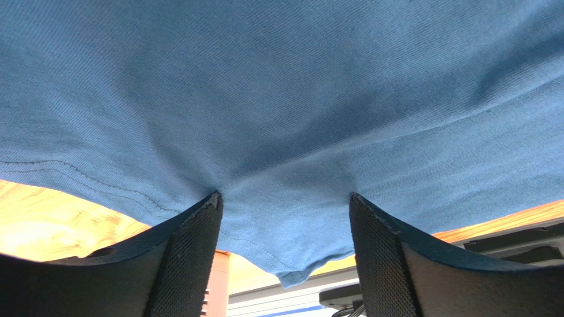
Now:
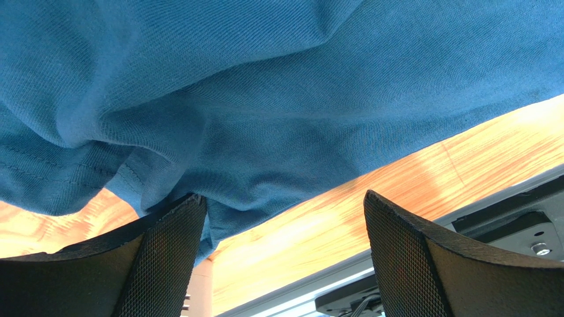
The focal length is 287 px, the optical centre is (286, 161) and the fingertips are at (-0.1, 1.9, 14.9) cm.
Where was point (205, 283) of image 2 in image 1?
[224, 278]
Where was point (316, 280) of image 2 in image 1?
[323, 277]
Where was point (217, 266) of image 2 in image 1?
[233, 261]
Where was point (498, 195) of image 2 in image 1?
[516, 228]
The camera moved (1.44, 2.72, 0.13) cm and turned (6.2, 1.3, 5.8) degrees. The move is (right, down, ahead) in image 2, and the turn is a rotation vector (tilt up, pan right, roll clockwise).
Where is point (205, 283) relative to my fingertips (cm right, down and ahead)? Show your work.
Match in image 1: (224, 278)
Lens distortion: small
Corrected for the turn = (224, 278) rotated by (-6.2, -1.3, -5.8) degrees = (228, 323)
Parallax in y = 323 - 283 = 40 px
Pixels from centre = 323 - 161 = 162 px
Depth = (focal length * move down - pixels from centre * move ahead) / parallax = (287 * 2.72 - 162 * 0.13) / 40 = (780.64 - 21.06) / 40 = 759.58 / 40 = 19.0 cm
Right of the camera = (x - centre x) * depth / focal length = (205 - 286) * 19.0 / 287 = -5.4 cm
Down from the camera = (y - centre y) * depth / focal length = (283 - 161) * 19.0 / 287 = 8.1 cm
Offset = (right, down, depth) - fingertips = (-5.4, 8.1, 19.0) - (-0.1, 1.9, 14.9) = (-5.3, 6.2, 4.1) cm
Between the fingers? no
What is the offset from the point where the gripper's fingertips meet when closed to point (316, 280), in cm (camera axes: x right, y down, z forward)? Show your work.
Match in image 1: (323, 277)
Lens distortion: small
Corrected for the turn = (323, 277) rotated by (-6.2, -1.3, -5.8) degrees = (332, 310)
Parallax in y = 310 - 280 = 30 px
Pixels from centre = 310 - 161 = 149 px
Depth = (focal length * move down - pixels from centre * move ahead) / parallax = (287 * 2.72 - 149 * 0.13) / 30 = (780.64 - 19.37) / 30 = 761.27 / 30 = 25.4 cm
Right of the camera = (x - centre x) * depth / focal length = (316 - 286) * 25.4 / 287 = 2.7 cm
Down from the camera = (y - centre y) * depth / focal length = (280 - 161) * 25.4 / 287 = 10.5 cm
Offset = (right, down, depth) - fingertips = (2.7, 10.5, 25.4) - (-0.1, 1.9, 14.9) = (2.8, 8.6, 10.5) cm
Between the fingers? no
